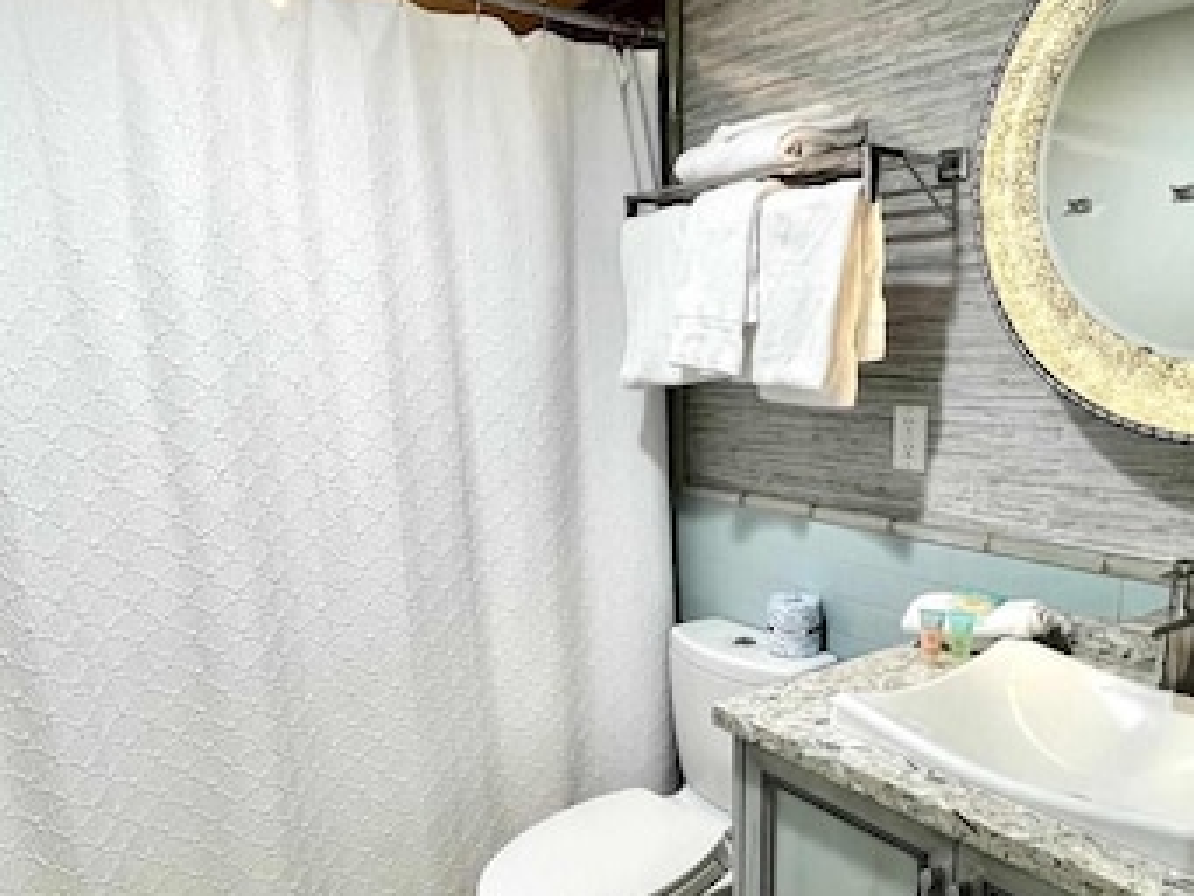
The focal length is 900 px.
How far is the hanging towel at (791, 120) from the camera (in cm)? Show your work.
Edge pixels: (713, 129), (860, 114)
Actual size ≈ 26.4 cm
Apparent size = √((860 − 713)² + (129 − 114)²) = 148 px
Depth = focal length × actual size / apparent size = 900 × 26.4 / 148 = 160.5 cm
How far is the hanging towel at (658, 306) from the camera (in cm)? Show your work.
Edge pixels: (654, 208), (654, 386)
Actual size ≈ 36.3 cm
Apparent size = 386 − 208 = 178 px
Depth = focal length × actual size / apparent size = 900 × 36.3 / 178 = 183.5 cm
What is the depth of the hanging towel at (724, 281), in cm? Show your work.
Edge pixels: (735, 183), (699, 380)
Actual size ≈ 36.5 cm
Apparent size = √((735 − 699)² + (380 − 183)²) = 200 px
Depth = focal length × actual size / apparent size = 900 × 36.5 / 200 = 164.2 cm
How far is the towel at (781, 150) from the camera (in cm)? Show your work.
Edge pixels: (675, 163), (864, 131)
Actual size ≈ 34.0 cm
Apparent size = √((864 − 675)² + (163 − 131)²) = 192 px
Depth = focal length × actual size / apparent size = 900 × 34.0 / 192 = 159.4 cm
